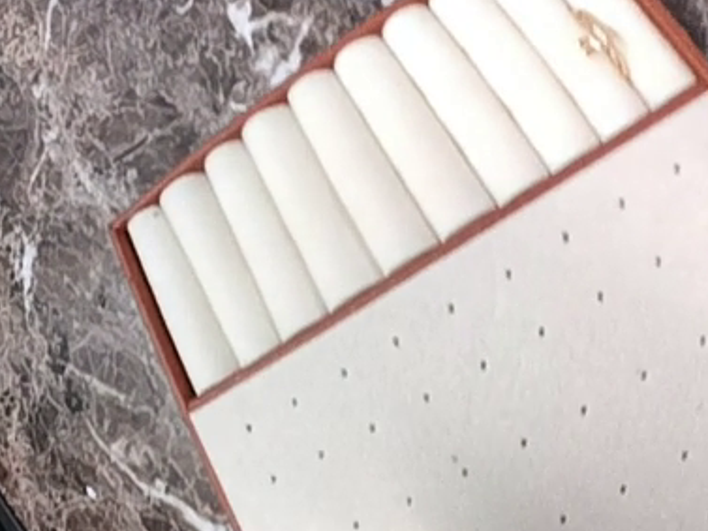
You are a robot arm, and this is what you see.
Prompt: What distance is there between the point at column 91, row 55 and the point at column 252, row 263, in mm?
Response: 129 millimeters

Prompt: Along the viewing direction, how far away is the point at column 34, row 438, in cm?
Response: 21.4 centimeters

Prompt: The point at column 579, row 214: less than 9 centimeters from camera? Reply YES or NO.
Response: NO

